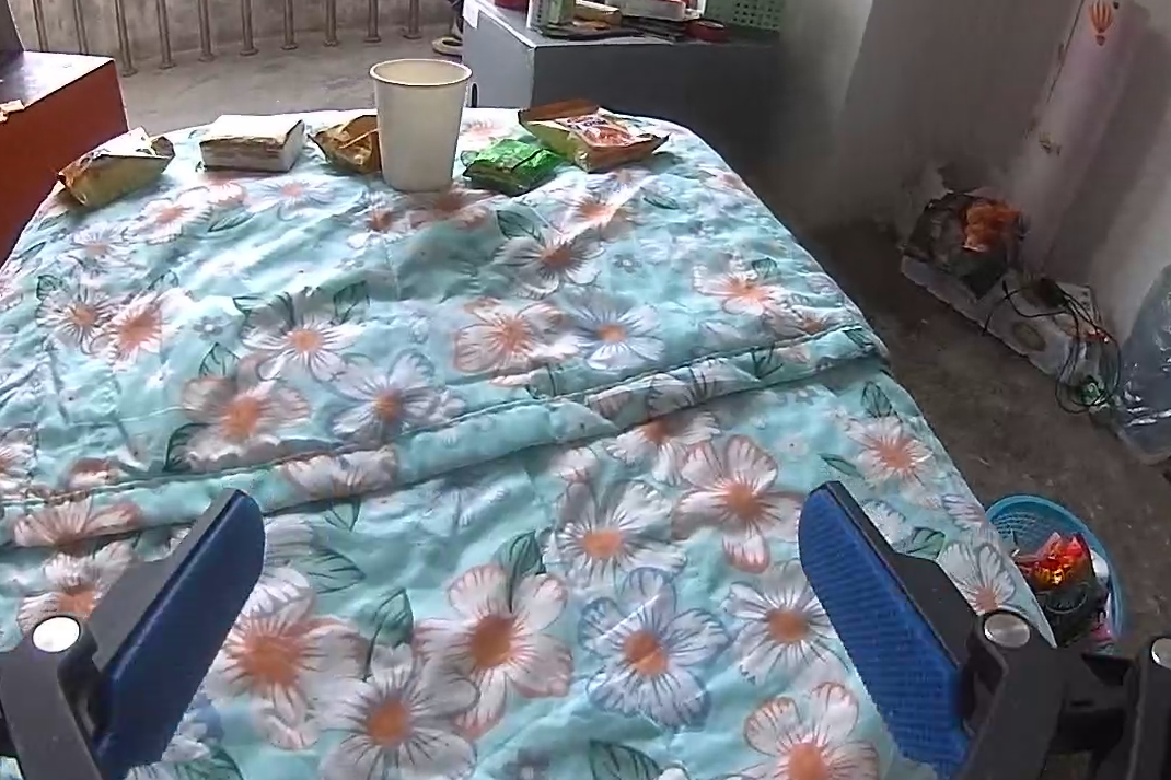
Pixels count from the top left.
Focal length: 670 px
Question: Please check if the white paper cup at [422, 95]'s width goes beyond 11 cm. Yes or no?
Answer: no

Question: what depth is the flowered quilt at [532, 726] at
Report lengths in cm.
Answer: roughly 22 cm

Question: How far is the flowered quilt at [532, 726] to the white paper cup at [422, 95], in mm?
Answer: roughly 375 mm

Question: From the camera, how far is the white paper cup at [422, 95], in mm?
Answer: roughly 431 mm

